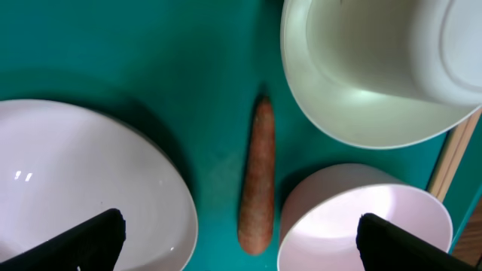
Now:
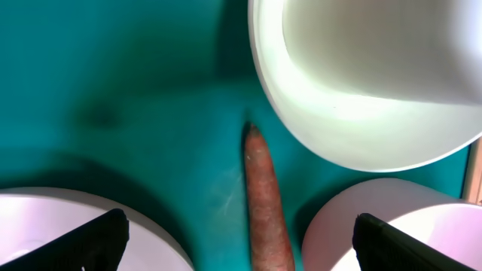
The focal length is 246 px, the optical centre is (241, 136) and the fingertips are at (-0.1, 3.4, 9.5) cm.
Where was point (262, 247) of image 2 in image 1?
[251, 195]
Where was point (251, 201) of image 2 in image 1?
[251, 157]
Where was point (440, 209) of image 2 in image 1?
[400, 189]
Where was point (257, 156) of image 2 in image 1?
[264, 120]
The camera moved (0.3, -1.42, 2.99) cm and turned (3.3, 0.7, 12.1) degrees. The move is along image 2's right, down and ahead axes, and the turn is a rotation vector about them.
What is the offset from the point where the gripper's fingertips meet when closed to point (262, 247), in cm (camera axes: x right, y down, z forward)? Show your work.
In image 1: (251, 195)
Lens distortion: small
Without the rotation = (251, 195) rotated by (-3.3, -0.7, -12.1) degrees = (262, 207)
Shift in y = 207 - 247 = -40 px
Pixels from centre = 207 - 136 = 71 px
Depth = (focal length * move down - pixels from centre * move ahead) / shift = (246 * (-1.42) - 71 * 2.99) / (-40) = (-349.32 - 212.29) / (-40) = -561.61 / (-40) = 14.0 cm
Right of the camera = (x - centre x) * depth / focal length = (262 - 241) * 14.0 / 246 = 1.2 cm
Down from the camera = (y - centre y) * depth / focal length = (247 - 136) * 14.0 / 246 = 6.3 cm
From the fingertips = (right, down, depth) - fingertips = (1.2, 6.3, 14.0) - (-0.1, 3.4, 9.5) = (1.3, 2.9, 4.5) cm
Between the fingers? no
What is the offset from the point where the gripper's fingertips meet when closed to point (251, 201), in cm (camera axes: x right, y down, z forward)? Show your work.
In image 1: (251, 157)
Lens distortion: small
Without the rotation = (251, 157) rotated by (-3.3, -0.7, -12.1) degrees = (254, 169)
Shift in y = 169 - 201 = -32 px
Pixels from centre = 169 - 136 = 33 px
Depth = (focal length * move down - pixels from centre * move ahead) / shift = (246 * (-1.42) - 33 * 2.99) / (-32) = (-349.32 - 98.67) / (-32) = -447.99 / (-32) = 14.0 cm
Right of the camera = (x - centre x) * depth / focal length = (251 - 241) * 14.0 / 246 = 0.6 cm
Down from the camera = (y - centre y) * depth / focal length = (201 - 136) * 14.0 / 246 = 3.7 cm
From the fingertips = (right, down, depth) - fingertips = (0.6, 3.7, 14.0) - (-0.1, 3.4, 9.5) = (0.7, 0.3, 4.5) cm
Between the fingers? no
